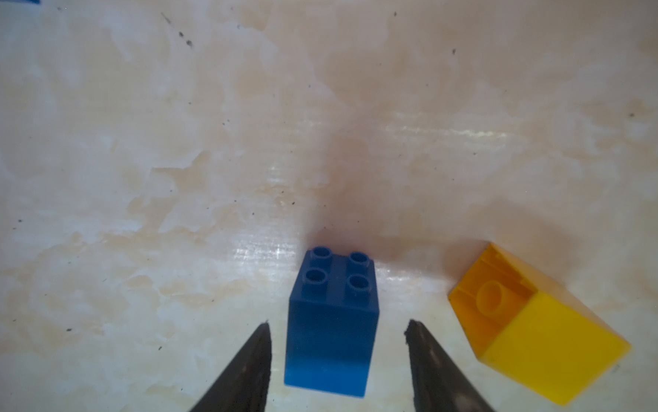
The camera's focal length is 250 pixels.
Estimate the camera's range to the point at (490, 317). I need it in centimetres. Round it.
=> About 9 centimetres
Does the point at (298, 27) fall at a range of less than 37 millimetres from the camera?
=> No
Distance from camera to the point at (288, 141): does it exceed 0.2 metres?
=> No
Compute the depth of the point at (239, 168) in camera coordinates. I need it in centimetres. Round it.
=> About 11 centimetres
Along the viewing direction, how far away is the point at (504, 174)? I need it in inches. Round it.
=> About 4 inches
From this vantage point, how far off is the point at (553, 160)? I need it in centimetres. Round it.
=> About 9 centimetres
